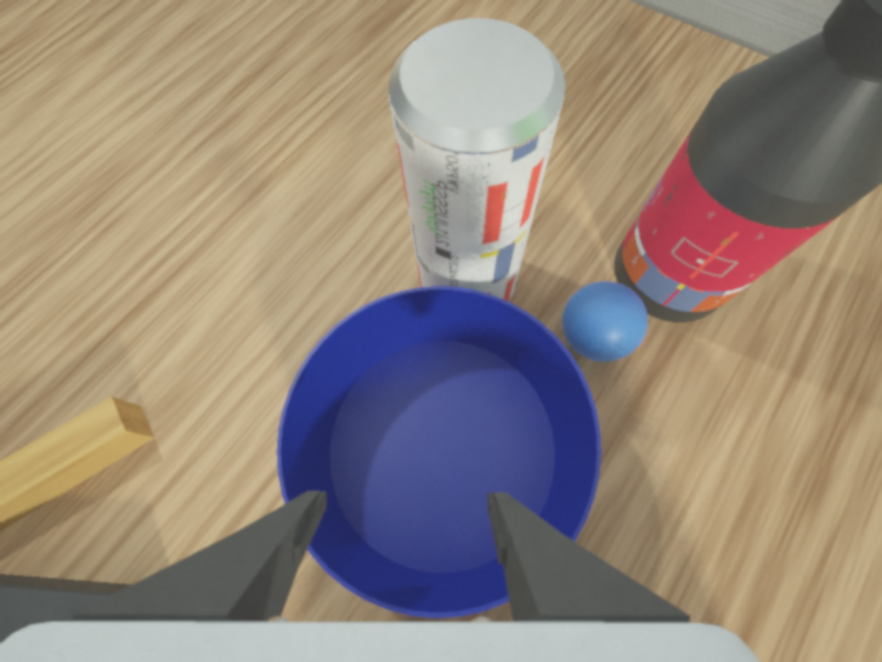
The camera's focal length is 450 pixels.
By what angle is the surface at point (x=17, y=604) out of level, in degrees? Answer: 0°
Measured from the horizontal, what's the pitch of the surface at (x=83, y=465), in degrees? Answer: 89°
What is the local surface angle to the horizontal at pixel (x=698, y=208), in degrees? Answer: 90°
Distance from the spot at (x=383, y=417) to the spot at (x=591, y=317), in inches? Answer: 4 inches
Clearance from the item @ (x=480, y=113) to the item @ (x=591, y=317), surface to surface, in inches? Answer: 1 inch
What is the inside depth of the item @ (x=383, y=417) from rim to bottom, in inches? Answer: 2 inches
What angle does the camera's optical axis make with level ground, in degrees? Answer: 69°
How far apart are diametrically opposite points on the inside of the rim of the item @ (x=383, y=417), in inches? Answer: 5 inches
